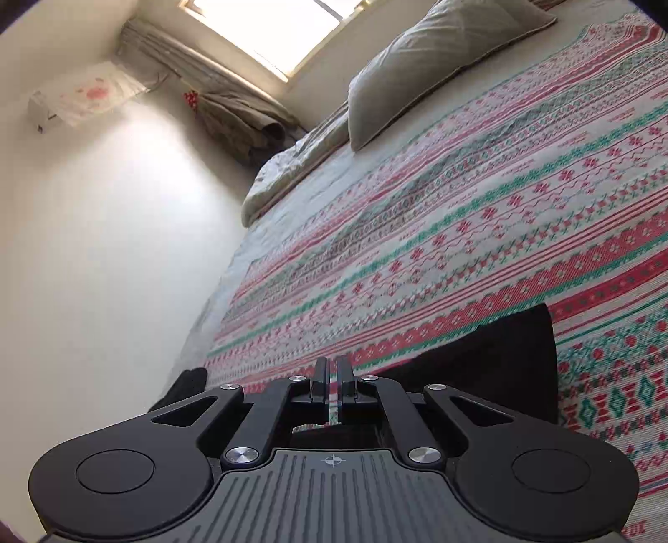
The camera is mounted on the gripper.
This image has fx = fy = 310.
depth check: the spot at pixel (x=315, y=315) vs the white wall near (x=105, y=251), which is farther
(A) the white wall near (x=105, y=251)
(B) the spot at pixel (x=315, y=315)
(A) the white wall near (x=105, y=251)
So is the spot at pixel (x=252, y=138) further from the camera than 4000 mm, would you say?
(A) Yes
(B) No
(B) No
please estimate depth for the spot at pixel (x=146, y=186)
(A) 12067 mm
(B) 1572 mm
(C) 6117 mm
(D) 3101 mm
(B) 1572 mm
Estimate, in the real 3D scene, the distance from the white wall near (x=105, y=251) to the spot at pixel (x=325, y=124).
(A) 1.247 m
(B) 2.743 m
(A) 1.247 m
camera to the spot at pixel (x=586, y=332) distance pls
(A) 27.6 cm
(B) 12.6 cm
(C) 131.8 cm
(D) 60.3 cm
(B) 12.6 cm
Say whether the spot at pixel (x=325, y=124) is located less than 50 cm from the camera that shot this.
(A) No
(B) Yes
(A) No
